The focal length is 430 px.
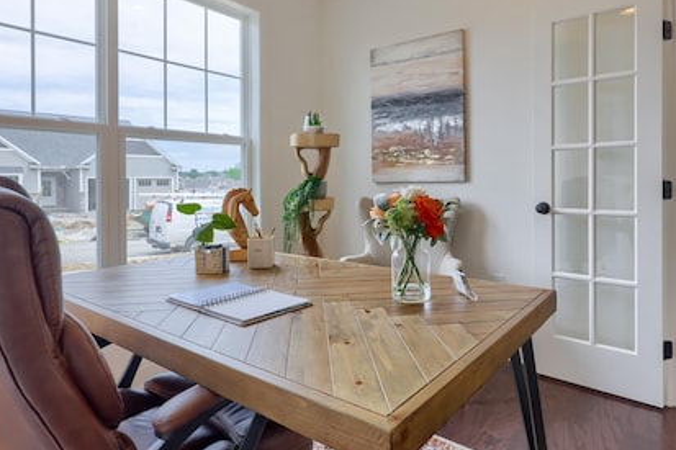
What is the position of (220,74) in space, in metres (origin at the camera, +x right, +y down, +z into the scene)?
(-0.79, -1.04, 2.95)

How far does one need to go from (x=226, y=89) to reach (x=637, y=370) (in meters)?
2.98

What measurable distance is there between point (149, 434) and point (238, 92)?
94.2 inches

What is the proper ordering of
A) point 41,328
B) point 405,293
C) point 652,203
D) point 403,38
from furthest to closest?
point 403,38 > point 652,203 > point 405,293 > point 41,328

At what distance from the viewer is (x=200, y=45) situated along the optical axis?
284cm

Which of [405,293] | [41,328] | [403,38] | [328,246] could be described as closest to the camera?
[41,328]

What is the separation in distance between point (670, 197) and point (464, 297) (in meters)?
1.51

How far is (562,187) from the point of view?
2.36 m

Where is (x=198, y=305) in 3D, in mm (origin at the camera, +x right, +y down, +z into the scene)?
(-375, 213, 1260)

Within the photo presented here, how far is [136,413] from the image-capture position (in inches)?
51.9

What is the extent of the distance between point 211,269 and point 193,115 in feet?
5.01

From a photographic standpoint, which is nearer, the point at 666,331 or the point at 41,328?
the point at 41,328

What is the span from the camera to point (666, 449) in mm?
1804

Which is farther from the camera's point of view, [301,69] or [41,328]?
[301,69]

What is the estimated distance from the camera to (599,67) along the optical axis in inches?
84.1

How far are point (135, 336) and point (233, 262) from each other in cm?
76

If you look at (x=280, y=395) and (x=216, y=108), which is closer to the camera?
(x=280, y=395)

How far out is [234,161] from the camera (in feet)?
10.2

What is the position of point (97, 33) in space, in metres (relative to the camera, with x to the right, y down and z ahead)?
(-1.28, -1.04, 2.36)

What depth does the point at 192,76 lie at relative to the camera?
2823 millimetres

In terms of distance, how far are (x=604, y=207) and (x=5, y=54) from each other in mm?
3075

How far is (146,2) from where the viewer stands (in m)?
2.55

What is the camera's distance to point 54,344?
82 centimetres
